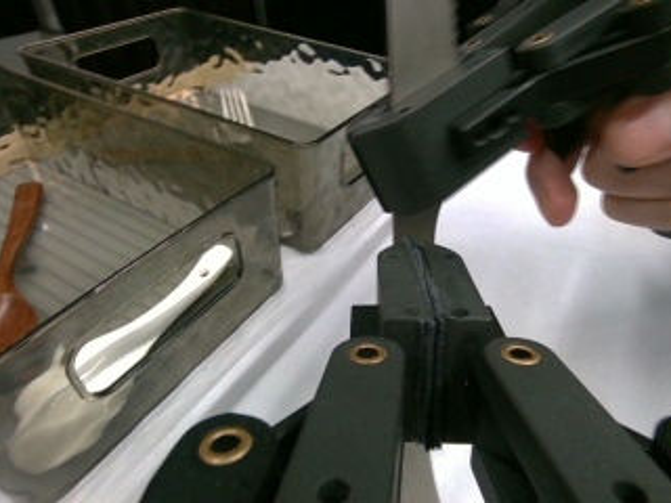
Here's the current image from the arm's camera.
> Between the knife at pixel (418,40) and the spot at pixel (607,254), what's closest to the camera?
the knife at pixel (418,40)
> Find the depth of the spot at pixel (282,411). (in cm)
21.0 cm
> Tell me whether the spot at pixel (657,28) is closer to the camera than the spot at pixel (99,336). Write 1 for yes and 0 for no.
1
> What distance separates the knife at pixel (418,40) from the spot at pixel (657,28)? (in cm)
5.4 cm
> Report the depth value at the spot at pixel (36,126). (in cm)
34.1 cm
> Can you tell me which is farther away, the spot at pixel (183,193) or the spot at pixel (445,460)?
the spot at pixel (183,193)
> What is the direct line distance between the spot at pixel (282,411) and the spot at pixel (183,193)? (in cm)
14.8 cm
